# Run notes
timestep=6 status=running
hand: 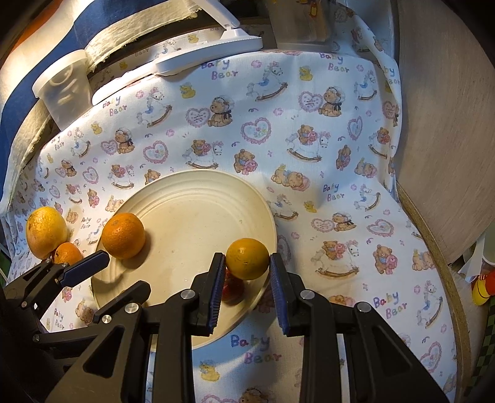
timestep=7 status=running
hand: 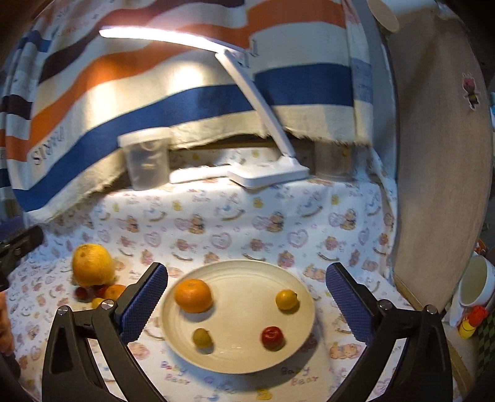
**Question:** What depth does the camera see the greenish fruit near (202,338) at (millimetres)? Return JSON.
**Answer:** {"value_mm": 168}

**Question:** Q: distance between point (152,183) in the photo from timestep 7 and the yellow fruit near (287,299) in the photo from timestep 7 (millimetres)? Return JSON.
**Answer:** {"value_mm": 286}

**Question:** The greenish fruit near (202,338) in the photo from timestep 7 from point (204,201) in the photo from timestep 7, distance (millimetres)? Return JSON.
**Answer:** {"value_mm": 199}

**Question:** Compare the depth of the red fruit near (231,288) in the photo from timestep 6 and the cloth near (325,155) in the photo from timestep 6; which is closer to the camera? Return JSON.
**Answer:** {"value": "red fruit"}

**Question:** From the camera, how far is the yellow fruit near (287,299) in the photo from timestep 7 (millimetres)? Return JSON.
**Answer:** {"value_mm": 217}

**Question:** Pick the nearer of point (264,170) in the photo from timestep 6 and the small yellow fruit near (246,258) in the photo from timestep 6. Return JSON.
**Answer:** {"value": "small yellow fruit near (246,258) in the photo from timestep 6"}

